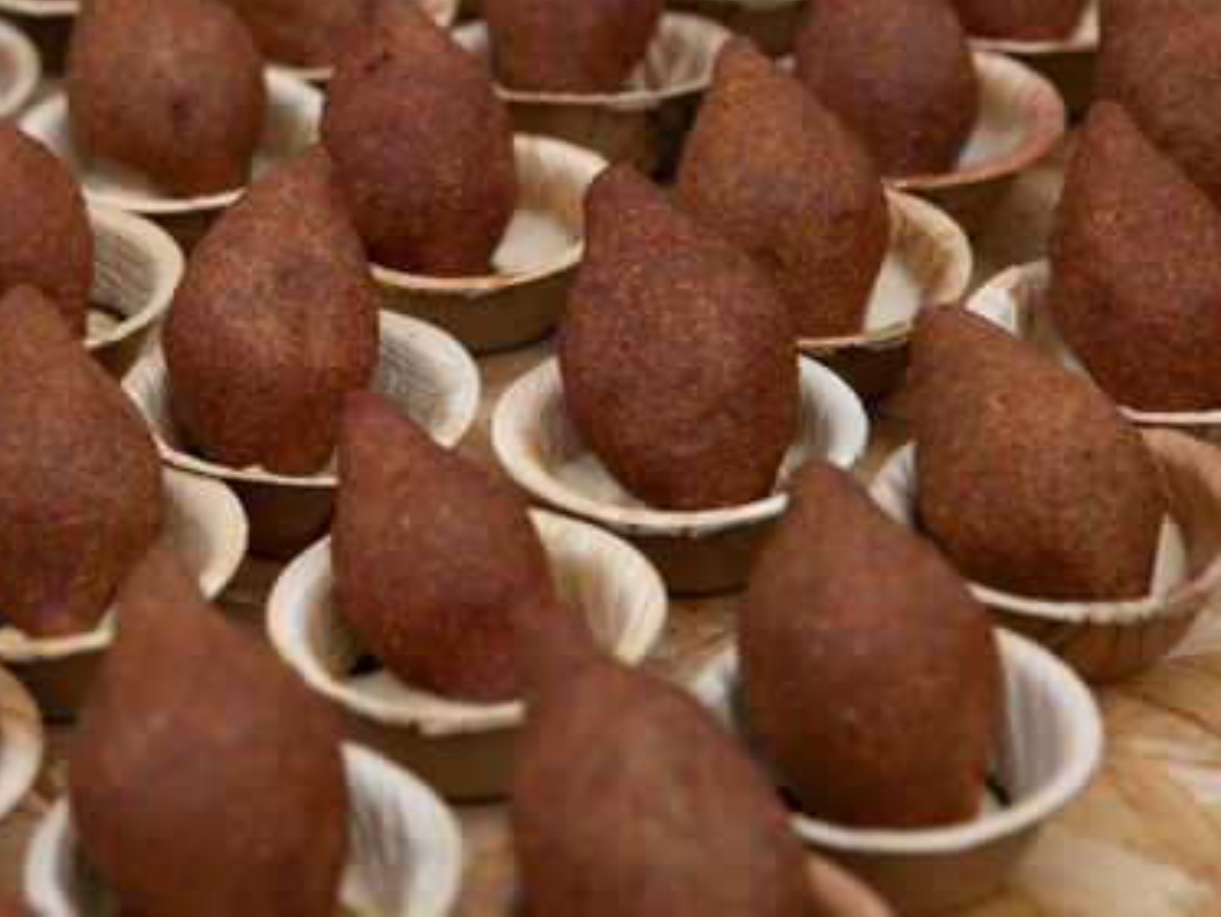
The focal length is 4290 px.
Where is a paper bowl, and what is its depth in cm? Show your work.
Pixel: (446, 722)
Endpoints: (312, 689), (666, 604)
Span in pixels = √((666 - 312)² + (689 - 604)²) = 364 px
Real span ≈ 7.0 cm
Depth = focal length × real span / span in pixels = 4290 × 7.0 / 364 = 82.5 cm
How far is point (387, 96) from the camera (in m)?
0.946
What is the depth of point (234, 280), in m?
0.881
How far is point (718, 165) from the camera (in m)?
0.919
